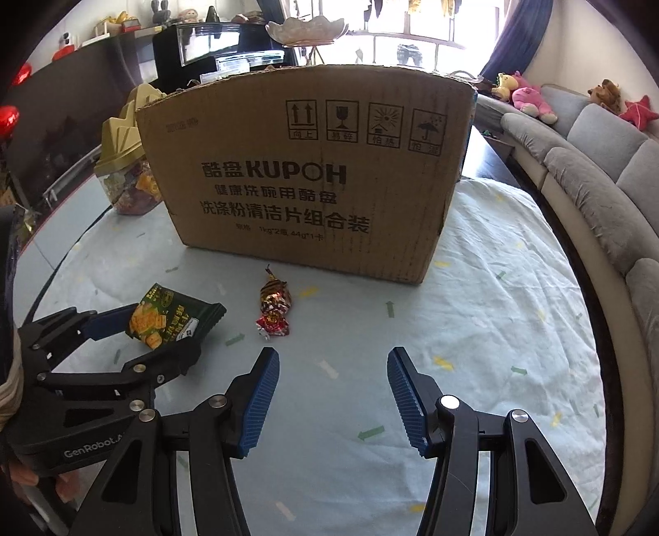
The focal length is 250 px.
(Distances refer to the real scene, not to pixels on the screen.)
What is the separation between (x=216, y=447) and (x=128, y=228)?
1.182 feet

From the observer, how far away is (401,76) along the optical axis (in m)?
0.083

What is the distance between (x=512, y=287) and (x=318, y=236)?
17.9 cm

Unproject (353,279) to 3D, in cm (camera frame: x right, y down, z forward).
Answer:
(1.6, -0.4, 20.0)

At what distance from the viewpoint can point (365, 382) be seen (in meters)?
0.148

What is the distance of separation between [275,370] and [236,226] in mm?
124

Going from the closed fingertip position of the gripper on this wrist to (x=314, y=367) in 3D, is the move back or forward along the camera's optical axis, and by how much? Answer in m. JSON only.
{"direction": "forward", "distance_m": 0.026}

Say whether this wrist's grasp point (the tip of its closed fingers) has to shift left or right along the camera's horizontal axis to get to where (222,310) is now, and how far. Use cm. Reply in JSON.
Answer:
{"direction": "left", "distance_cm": 7.3}

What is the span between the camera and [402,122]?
10.1 cm

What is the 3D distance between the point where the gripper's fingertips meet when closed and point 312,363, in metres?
0.034

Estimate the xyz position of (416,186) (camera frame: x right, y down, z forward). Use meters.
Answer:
(0.046, -0.053, 0.127)

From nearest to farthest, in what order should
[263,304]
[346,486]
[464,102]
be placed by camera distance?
1. [464,102]
2. [346,486]
3. [263,304]

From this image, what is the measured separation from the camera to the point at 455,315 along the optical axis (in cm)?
17.6

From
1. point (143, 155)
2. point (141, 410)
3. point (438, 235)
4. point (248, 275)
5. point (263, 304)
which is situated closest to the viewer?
point (141, 410)

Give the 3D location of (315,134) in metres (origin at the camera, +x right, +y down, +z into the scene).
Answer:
(-0.009, -0.079, 0.117)

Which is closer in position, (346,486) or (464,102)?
(464,102)

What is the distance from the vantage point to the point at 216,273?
0.680 ft

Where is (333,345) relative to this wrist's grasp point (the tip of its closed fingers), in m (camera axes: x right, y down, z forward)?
(-0.001, 0.004, 0.035)

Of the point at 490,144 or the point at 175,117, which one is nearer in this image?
the point at 175,117

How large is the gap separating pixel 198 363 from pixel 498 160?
1.962 ft

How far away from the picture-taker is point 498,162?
1.311 ft

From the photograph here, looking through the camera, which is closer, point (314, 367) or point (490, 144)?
point (314, 367)

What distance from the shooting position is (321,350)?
16.3cm

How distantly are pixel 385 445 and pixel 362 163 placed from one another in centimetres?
15.7

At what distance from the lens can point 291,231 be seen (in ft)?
0.585

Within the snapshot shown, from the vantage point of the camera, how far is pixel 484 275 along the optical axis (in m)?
0.200

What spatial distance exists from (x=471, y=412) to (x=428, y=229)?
111mm
